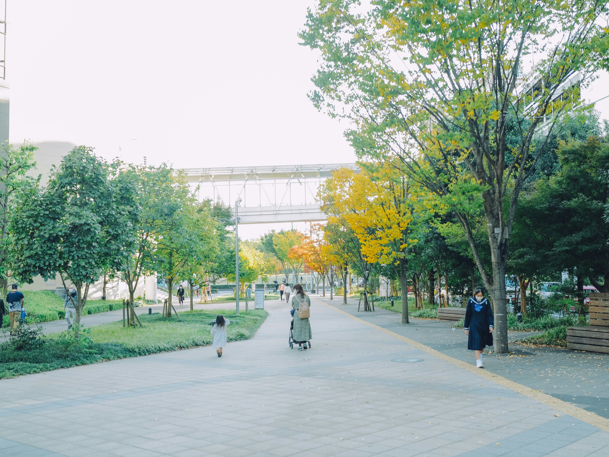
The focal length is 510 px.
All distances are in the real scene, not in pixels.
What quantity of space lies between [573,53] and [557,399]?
691cm

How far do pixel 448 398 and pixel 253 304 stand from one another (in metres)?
33.4

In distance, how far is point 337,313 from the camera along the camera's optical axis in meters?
28.5

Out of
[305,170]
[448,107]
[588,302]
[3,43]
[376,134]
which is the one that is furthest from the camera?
[305,170]

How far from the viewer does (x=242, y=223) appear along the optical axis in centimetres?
4443

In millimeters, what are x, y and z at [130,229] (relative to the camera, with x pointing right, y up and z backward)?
(-4361, -18, -12859)

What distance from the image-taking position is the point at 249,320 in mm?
22419

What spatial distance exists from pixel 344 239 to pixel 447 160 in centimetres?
1766

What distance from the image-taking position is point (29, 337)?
12088 mm

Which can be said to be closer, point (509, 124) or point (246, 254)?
point (509, 124)

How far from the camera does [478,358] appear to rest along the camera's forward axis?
32.4 feet

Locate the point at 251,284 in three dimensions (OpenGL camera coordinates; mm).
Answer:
(-5803, -6179, -56374)

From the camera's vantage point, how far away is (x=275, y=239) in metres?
63.0

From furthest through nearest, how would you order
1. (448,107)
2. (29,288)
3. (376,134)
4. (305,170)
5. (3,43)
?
(305,170) → (29,288) → (3,43) → (376,134) → (448,107)

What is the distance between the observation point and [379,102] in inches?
497

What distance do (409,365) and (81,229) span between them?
7903 mm

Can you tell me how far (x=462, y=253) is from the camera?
1772cm

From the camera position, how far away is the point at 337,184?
25.5 m

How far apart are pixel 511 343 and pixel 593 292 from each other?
94.2 inches

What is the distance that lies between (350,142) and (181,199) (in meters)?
10.9

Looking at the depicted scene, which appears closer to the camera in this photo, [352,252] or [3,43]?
[3,43]

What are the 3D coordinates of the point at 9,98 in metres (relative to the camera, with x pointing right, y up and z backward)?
(-14.88, 6.53, -25.94)

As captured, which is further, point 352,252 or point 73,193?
point 352,252
